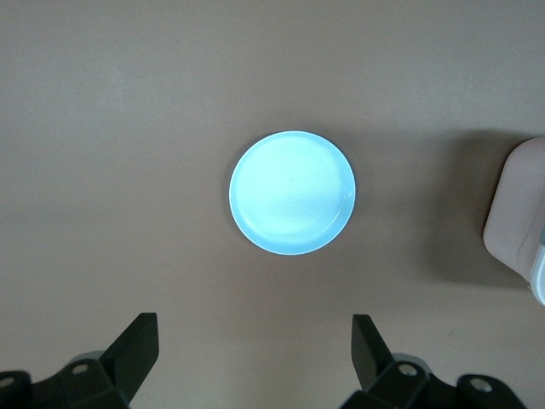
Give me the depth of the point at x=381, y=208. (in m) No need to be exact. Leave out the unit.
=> 0.52
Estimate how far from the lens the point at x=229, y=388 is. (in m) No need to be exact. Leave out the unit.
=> 0.59
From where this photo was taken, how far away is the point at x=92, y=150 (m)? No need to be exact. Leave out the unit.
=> 0.46
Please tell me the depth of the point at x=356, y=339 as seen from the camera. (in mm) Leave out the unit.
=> 144
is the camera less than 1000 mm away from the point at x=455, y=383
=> yes
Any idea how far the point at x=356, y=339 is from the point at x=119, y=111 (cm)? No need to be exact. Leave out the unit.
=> 44
